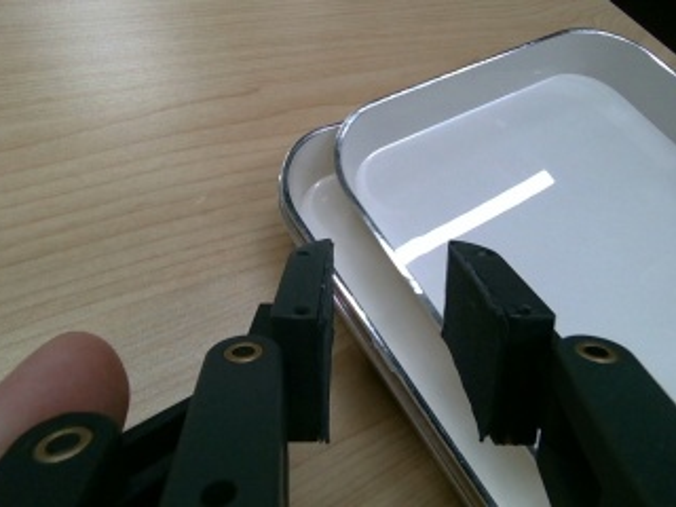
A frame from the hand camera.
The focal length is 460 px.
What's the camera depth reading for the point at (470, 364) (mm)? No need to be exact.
About 82 millimeters
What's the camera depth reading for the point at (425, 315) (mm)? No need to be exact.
About 131 millimeters
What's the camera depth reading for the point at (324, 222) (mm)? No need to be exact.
About 157 millimeters
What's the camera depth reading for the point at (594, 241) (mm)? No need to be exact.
About 174 millimeters
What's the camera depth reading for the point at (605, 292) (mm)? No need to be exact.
About 166 millimeters
